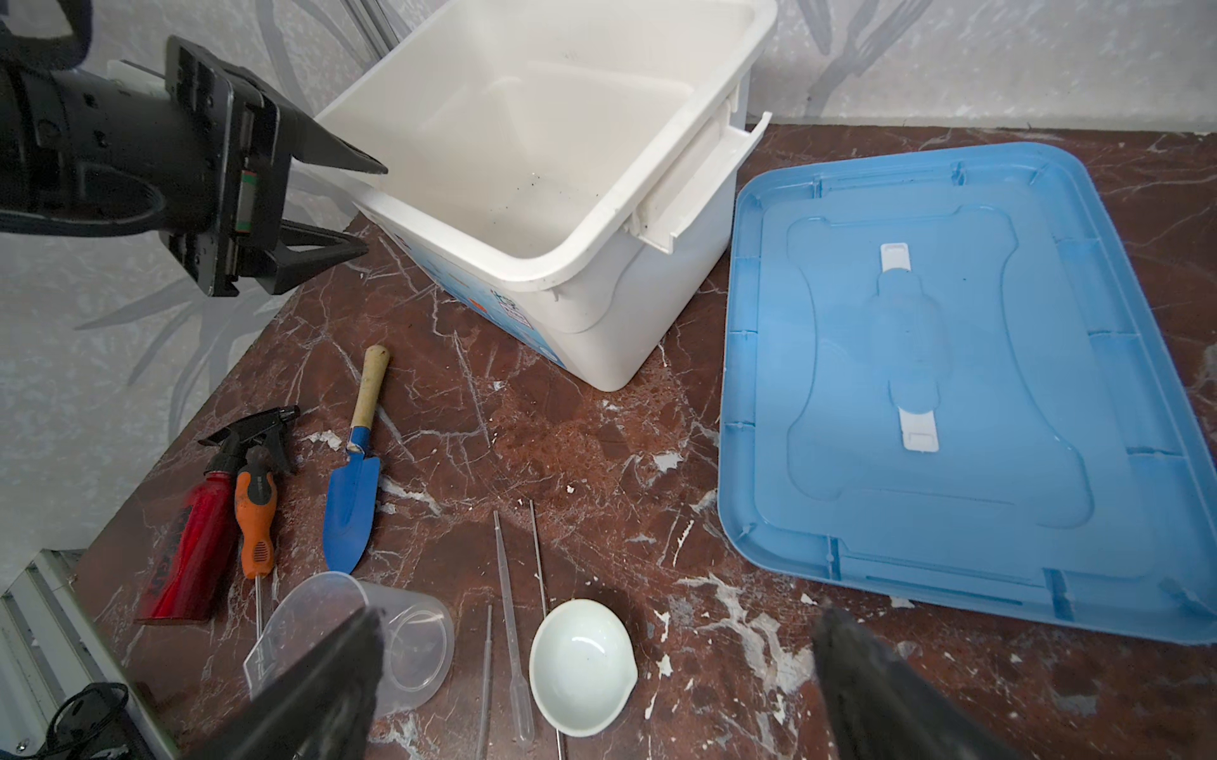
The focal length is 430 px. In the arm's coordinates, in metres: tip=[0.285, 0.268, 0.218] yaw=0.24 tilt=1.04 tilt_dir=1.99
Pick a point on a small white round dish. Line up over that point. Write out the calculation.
Small white round dish: pixel (580, 660)
Spot straight below the gripper: (690, 649)
Error right in the image ≈ -0.068 m
Error up in the image ≈ -0.005 m
Image right, in the arm's axes = (cos(yaw), sin(yaw)) = (cos(0.24), sin(0.24)) = (0.971, 0.238)
Image up, in the arm's axes = (-sin(yaw), cos(yaw)) = (-0.238, 0.971)
Move = error right × image right + error up × image up = -0.068 × (0.971, 0.238) + (-0.005) × (-0.238, 0.971) = (-0.065, -0.021) m
Goal = tip + move = (0.285, 0.268) + (-0.065, -0.021) = (0.220, 0.247) m
Length of the move = √((-0.065)² + (-0.021)²) = 0.068 m
Lined up to begin with (within 0.02 m)? 0.068 ≥ 0.02, so no
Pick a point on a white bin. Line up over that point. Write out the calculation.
White bin: pixel (551, 120)
Spot straight below the gripper: (690, 649)
Error right in the image ≈ -0.071 m
Error up in the image ≈ 0.428 m
Image right, in the arm's axes = (cos(yaw), sin(yaw)) = (cos(0.24), sin(0.24)) = (0.971, 0.238)
Image up, in the arm's axes = (-sin(yaw), cos(yaw)) = (-0.238, 0.971)
Move = error right × image right + error up × image up = -0.071 × (0.971, 0.238) + 0.428 × (-0.238, 0.971) = (-0.171, 0.399) m
Goal = tip + move = (0.285, 0.268) + (-0.171, 0.399) = (0.114, 0.667) m
Length of the move = √((-0.171)² + 0.399²) = 0.434 m
Lined up to begin with (within 0.02 m)? 0.434 ≥ 0.02, so no
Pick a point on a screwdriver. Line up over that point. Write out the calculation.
Screwdriver: pixel (255, 497)
Spot straight below the gripper: (690, 649)
Error right in the image ≈ -0.376 m
Error up in the image ≈ 0.119 m
Image right, in the arm's axes = (cos(yaw), sin(yaw)) = (cos(0.24), sin(0.24)) = (0.971, 0.238)
Image up, in the arm's axes = (-sin(yaw), cos(yaw)) = (-0.238, 0.971)
Move = error right × image right + error up × image up = -0.376 × (0.971, 0.238) + 0.119 × (-0.238, 0.971) = (-0.393, 0.026) m
Goal = tip + move = (0.285, 0.268) + (-0.393, 0.026) = (-0.108, 0.294) m
Length of the move = √((-0.393)² + 0.026²) = 0.394 m
Lined up to begin with (within 0.02 m)? 0.394 ≥ 0.02, so no
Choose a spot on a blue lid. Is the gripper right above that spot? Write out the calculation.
Blue lid: pixel (965, 455)
Spot straight below the gripper: (690, 649)
Error right in the image ≈ 0.182 m
Error up in the image ≈ 0.095 m
Image right, in the arm's axes = (cos(yaw), sin(yaw)) = (cos(0.24), sin(0.24)) = (0.971, 0.238)
Image up, in the arm's axes = (-sin(yaw), cos(yaw)) = (-0.238, 0.971)
Move = error right × image right + error up × image up = 0.182 × (0.971, 0.238) + 0.095 × (-0.238, 0.971) = (0.154, 0.136) m
Goal = tip + move = (0.285, 0.268) + (0.154, 0.136) = (0.439, 0.404) m
Length of the move = √(0.154² + 0.136²) = 0.205 m
Lined up (within 0.02 m)? 0.205 ≥ 0.02, so no
